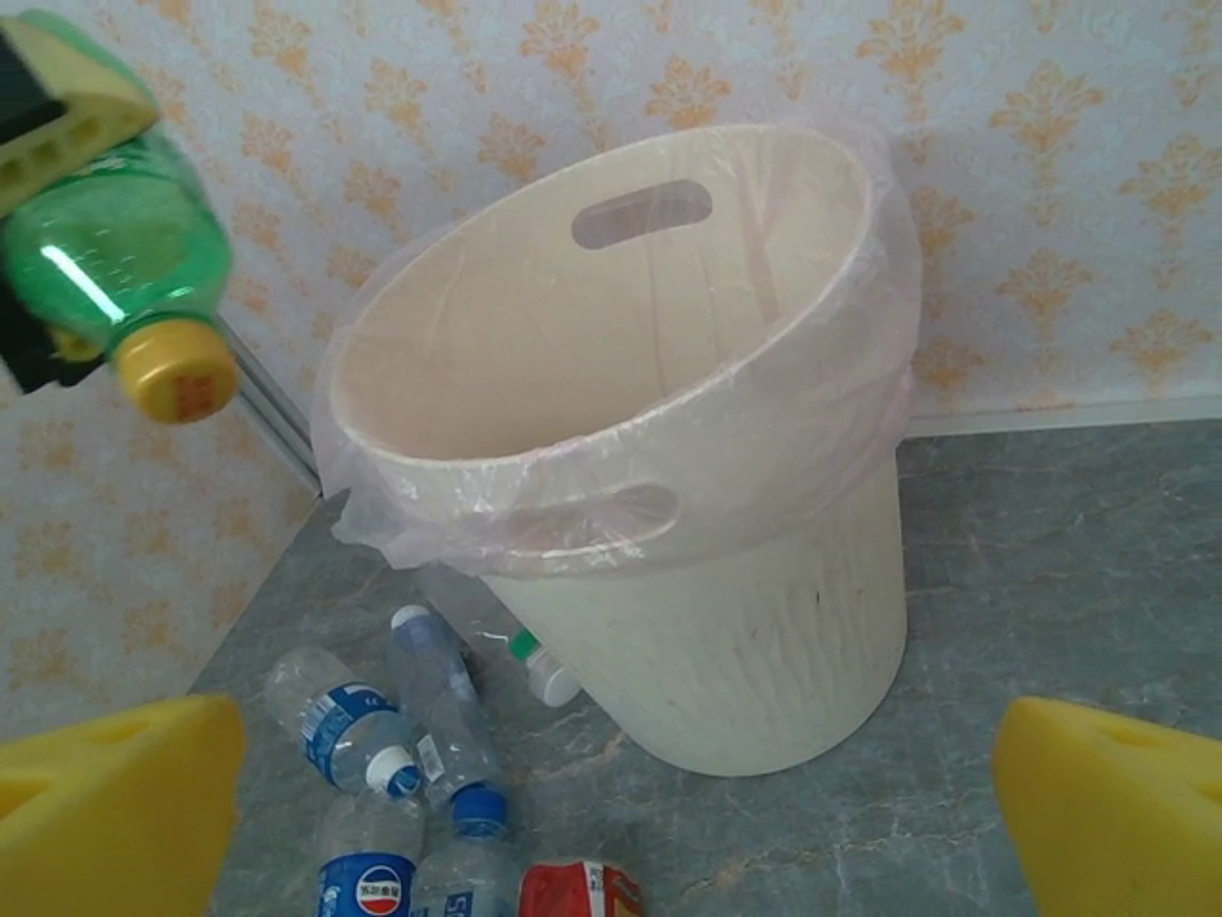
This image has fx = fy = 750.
Input: If this photo were flipped left-to-right, on which side would the orange cap at (176, 367) appear, left or right?
Output: right
Input: With one ping from a sonar on the camera, would it pick up the echo off the blue cap at (482, 810) after the one off the orange cap at (176, 367)?
Output: yes
Input: To keep a tool well away from the blue cap at (482, 810), on which side of the orange cap at (176, 367) should it wait, left or right in the image?
Output: left
